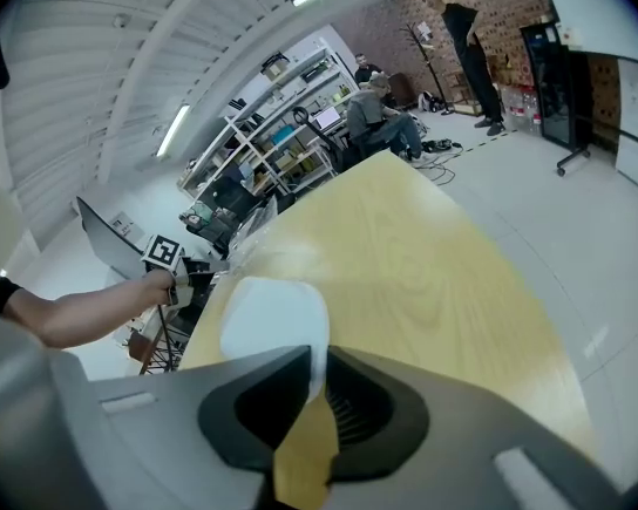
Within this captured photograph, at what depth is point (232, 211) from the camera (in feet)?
5.953

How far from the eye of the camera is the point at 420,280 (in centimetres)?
14.7

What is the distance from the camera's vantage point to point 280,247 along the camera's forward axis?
38.6 cm

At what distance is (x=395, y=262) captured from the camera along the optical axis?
0.178 m

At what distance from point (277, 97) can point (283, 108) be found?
51.6 cm

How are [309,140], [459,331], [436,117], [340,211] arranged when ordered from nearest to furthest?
[459,331], [340,211], [436,117], [309,140]

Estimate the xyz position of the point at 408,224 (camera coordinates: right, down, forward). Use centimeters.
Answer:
(11.0, -3.8, 20.1)

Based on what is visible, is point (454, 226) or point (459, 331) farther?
point (454, 226)

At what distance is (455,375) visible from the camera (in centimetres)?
8.4

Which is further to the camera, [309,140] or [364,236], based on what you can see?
[309,140]

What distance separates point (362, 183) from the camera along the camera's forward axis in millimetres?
354

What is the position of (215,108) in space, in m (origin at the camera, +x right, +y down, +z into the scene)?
(-2.070, -2.925, 2.654)

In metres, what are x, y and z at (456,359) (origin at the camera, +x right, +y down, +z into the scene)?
(0.093, 0.070, 0.090)

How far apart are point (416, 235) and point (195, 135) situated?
4777mm

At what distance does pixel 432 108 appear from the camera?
8.728 feet

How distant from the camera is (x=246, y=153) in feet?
9.462

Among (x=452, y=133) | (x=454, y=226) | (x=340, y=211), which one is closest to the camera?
(x=454, y=226)

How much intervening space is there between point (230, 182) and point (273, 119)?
145.4cm

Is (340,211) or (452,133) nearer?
(340,211)

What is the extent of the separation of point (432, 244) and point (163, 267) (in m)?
0.454

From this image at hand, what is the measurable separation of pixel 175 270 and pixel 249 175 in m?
2.658

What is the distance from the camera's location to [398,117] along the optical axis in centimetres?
133.6

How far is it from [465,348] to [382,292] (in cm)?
8.6
